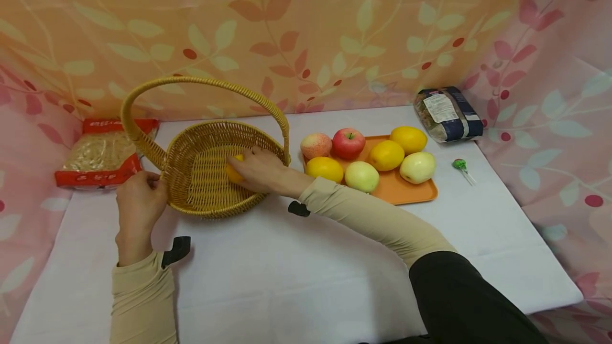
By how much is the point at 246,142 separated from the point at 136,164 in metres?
0.243

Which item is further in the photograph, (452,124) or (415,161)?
(452,124)

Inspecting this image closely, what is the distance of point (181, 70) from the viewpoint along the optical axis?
0.478 m

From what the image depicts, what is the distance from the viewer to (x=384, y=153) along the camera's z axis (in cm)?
51.5

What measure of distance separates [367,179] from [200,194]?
1.203 ft

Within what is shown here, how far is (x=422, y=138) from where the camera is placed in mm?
544

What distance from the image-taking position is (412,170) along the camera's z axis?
1.662 feet

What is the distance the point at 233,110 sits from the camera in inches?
24.40

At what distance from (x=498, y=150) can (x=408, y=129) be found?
25.0cm

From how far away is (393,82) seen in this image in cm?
62.7

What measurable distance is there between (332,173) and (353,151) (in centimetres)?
9.7

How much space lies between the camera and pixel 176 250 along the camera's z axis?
0.377 m

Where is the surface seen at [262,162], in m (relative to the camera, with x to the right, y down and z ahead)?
(-0.078, -0.019, 0.390)

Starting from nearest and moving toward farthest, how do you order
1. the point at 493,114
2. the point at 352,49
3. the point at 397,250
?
1. the point at 397,250
2. the point at 352,49
3. the point at 493,114

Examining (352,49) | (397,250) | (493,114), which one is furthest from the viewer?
(493,114)

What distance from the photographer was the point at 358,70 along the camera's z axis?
57.0cm

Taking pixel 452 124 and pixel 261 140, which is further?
pixel 452 124

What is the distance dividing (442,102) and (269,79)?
0.483m

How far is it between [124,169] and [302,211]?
41.2cm

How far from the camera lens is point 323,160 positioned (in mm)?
490

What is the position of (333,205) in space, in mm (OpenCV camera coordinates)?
(40, 56, 334)

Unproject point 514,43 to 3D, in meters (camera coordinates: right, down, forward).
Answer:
(0.479, -0.331, 0.517)

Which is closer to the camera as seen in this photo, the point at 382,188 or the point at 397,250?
the point at 397,250
